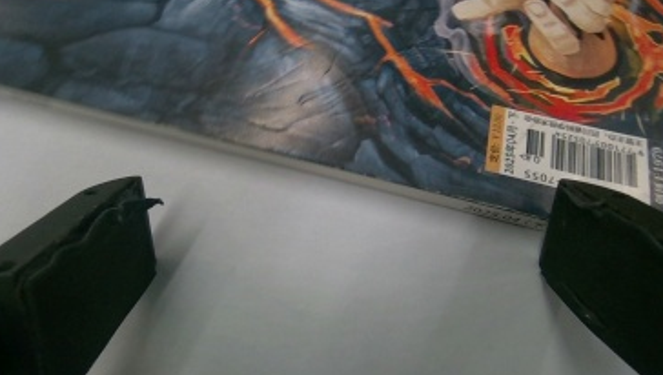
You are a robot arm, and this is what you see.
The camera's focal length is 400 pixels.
The spot at [469, 64] vs the spot at [527, 279], which is nearer the lens?
Answer:
The spot at [527, 279]
Looking at this photo, what's the depth of the spot at [649, 162]? No need to be exact.
Answer:
Approximately 11 cm
What's the distance to the spot at [292, 292] from the camera position? No need to be exact.
Answer:
Approximately 11 cm
If I drew a straight line from the spot at [286, 288] to the spot at [527, 279], how long would it be? No need to be exact.
Answer:
Approximately 6 cm
From the viewpoint of this shot, is the spot at [496, 243] under 5 cm away?
Answer:
No
If you measured straight from the spot at [649, 162] to the spot at [469, 64] with a ruler, what would you get? No need to be exact.
Answer:
Approximately 6 cm
